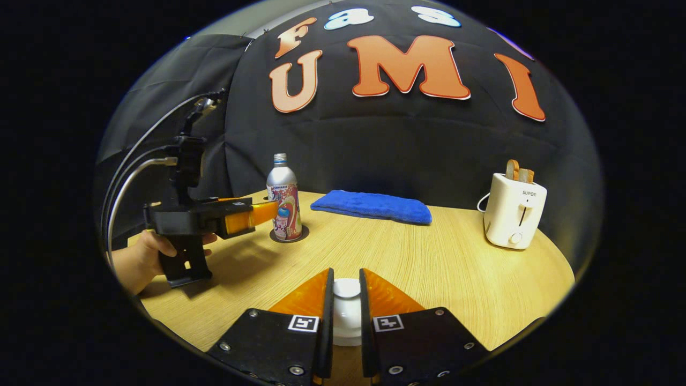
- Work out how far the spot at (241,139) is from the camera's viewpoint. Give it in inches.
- 31.5 in, roughly.
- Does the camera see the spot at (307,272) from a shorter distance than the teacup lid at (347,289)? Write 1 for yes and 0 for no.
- 0
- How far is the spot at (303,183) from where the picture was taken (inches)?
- 28.7 in or so.
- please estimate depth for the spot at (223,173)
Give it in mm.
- Looks like 862 mm.
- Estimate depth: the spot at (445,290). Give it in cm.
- The camera is 18.9 cm from the spot at (445,290).
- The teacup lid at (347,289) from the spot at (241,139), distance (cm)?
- It's about 101.3 cm.
